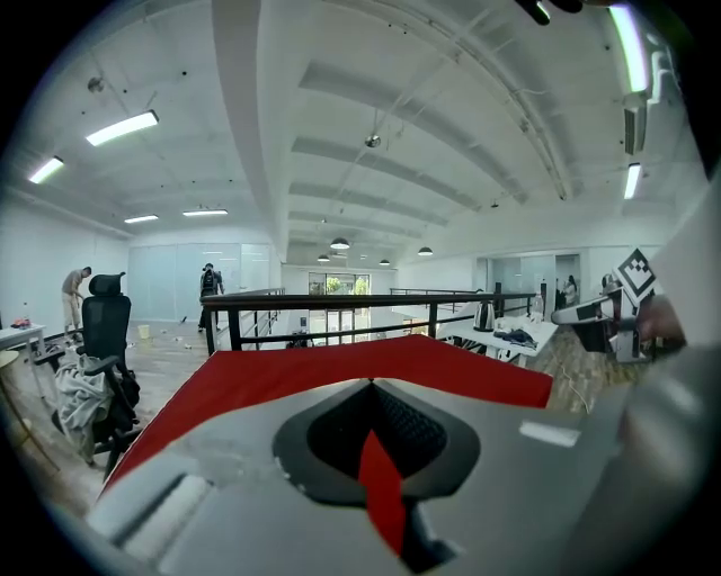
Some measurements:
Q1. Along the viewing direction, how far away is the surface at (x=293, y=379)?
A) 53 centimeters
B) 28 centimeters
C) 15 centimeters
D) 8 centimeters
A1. A

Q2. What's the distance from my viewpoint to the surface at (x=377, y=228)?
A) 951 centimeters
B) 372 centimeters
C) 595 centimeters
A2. C

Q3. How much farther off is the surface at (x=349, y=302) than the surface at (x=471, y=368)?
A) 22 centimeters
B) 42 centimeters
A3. B

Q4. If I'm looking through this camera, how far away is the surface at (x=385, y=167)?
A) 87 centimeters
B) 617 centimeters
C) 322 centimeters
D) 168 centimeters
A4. C

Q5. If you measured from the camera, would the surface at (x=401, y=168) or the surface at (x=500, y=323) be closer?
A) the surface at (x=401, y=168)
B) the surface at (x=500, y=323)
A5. B

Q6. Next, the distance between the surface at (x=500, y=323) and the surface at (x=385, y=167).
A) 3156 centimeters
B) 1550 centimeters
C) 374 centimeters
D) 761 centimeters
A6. C

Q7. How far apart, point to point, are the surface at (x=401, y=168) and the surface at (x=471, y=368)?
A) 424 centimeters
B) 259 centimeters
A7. A

